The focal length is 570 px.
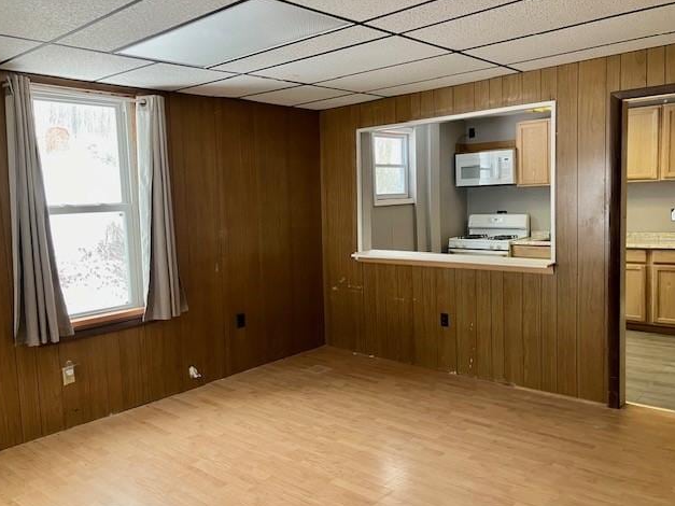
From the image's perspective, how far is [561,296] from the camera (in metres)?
3.91

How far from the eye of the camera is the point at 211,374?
4.53 m

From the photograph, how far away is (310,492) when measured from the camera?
279 centimetres

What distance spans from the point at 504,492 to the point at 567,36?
235 centimetres

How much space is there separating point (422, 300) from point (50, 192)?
9.40ft

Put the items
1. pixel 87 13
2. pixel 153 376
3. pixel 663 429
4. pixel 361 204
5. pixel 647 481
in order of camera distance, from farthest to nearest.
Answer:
pixel 361 204
pixel 153 376
pixel 663 429
pixel 647 481
pixel 87 13

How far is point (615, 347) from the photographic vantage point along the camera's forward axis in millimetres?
3712

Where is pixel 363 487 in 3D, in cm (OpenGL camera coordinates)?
(13, -116, -283)

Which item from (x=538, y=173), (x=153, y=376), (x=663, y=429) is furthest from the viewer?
(x=538, y=173)

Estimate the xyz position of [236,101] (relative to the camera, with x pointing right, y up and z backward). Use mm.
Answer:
(-816, 1220, -4590)

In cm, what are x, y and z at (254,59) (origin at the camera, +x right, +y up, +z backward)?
(-47, 110, -325)

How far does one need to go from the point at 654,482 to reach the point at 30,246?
361cm

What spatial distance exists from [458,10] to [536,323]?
7.77 ft

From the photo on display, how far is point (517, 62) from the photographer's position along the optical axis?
11.9 feet

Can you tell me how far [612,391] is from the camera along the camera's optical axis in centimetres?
372

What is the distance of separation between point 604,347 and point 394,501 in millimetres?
1899

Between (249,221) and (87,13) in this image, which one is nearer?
(87,13)

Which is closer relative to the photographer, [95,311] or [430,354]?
[95,311]

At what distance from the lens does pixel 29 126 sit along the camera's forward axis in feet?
10.9

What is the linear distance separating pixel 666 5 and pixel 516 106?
1.46m

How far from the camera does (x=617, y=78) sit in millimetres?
3539

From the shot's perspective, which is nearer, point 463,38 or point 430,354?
point 463,38

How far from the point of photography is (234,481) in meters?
2.93
